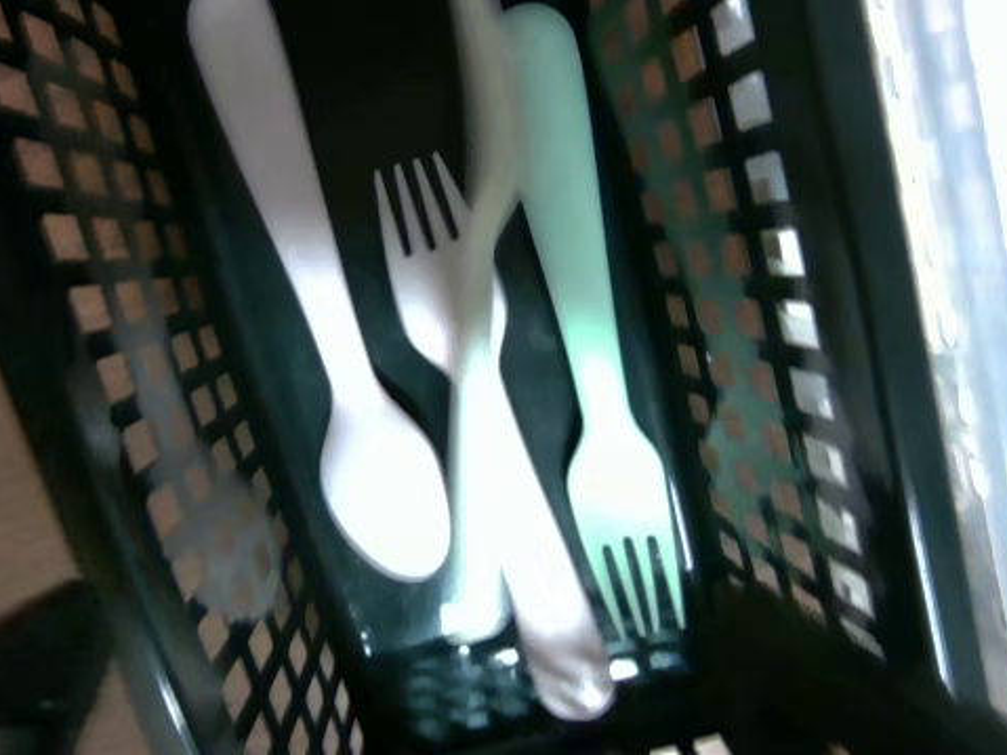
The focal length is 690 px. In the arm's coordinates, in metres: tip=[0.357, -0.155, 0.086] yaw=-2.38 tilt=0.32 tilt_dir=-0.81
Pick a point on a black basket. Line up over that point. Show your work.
Black basket: at (127, 280)
Going straight down, the gripper lands at: (401, 462)
Offset right in the picture: about -0.051 m
Offset up in the picture: about 0.046 m
Picture right, in the arm's axes = (cos(yaw), sin(yaw)) = (cos(-2.38), sin(-2.38)) = (-0.724, -0.690)
Picture up, in the arm's axes = (-sin(yaw), cos(yaw)) = (0.690, -0.724)
Move = offset right * picture right + offset up * picture up = -0.051 * (-0.724, -0.690) + 0.046 * (0.690, -0.724) = (0.069, 0.002) m
Goal = tip + move = (0.357, -0.155) + (0.069, 0.002) = (0.426, -0.153) m
Distance to move = sqrt(0.069^2 + 0.002^2) = 0.069 m
Lined up before moving (within 0.02 m)? 0.069 >= 0.02, so no
